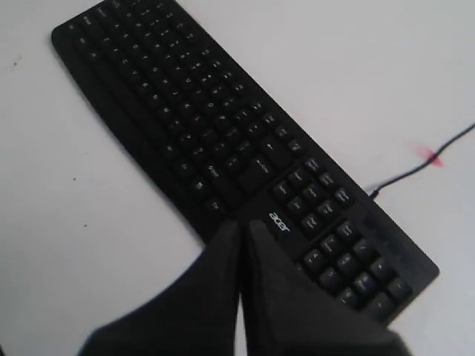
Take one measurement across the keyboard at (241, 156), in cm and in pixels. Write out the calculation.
Physical span ≈ 13.9 cm
Edges: (183, 214), (285, 113)
Apparent span = √((285 - 183)² + (214 - 113)²) = 144 px
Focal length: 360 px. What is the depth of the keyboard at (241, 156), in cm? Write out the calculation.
Distance from the camera = focal length · physical span / apparent span = 360 · 13.9 / 144 = 34.8 cm
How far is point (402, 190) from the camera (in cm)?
35.6
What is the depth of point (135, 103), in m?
0.37
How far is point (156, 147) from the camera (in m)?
0.35
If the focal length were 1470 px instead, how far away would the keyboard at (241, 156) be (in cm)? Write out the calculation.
Distance from the camera = focal length · physical span / apparent span = 1470 · 13.9 / 144 = 141.9 cm
